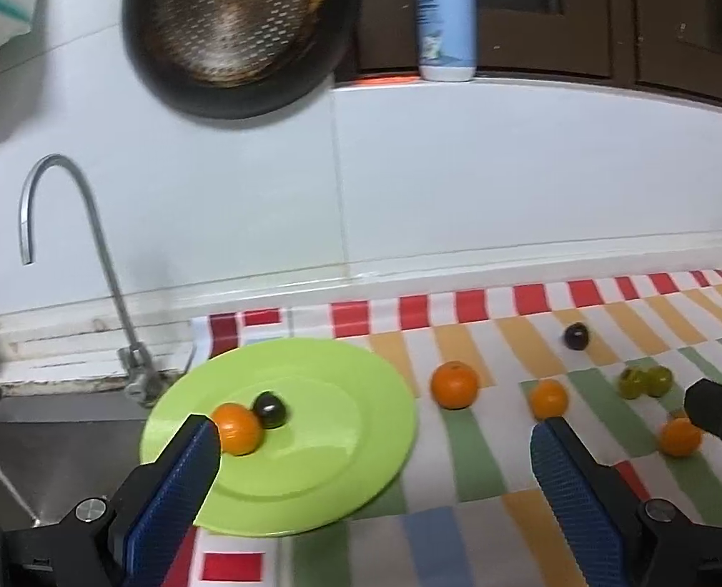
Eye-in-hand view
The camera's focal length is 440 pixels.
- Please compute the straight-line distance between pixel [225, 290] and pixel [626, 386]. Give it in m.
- About 0.416 meters
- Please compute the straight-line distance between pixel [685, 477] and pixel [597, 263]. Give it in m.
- About 0.312 meters
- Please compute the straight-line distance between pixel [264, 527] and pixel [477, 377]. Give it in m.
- About 0.205 meters
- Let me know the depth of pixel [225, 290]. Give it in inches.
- About 18.7 inches
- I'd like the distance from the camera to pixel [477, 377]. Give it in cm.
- About 34.9 centimeters
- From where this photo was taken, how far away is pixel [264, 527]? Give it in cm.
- About 24.2 centimeters
